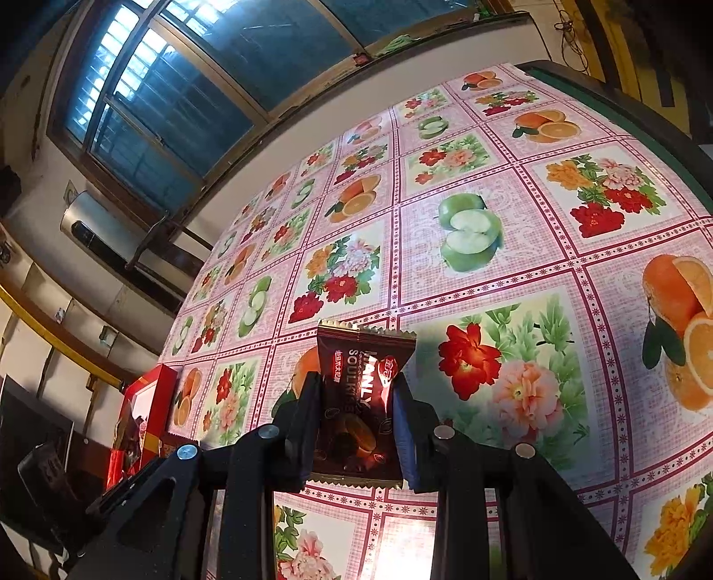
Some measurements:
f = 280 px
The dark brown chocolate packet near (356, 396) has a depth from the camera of 10.6 cm.
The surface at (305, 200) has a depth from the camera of 42.3 cm.
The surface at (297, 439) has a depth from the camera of 7.2 cm.
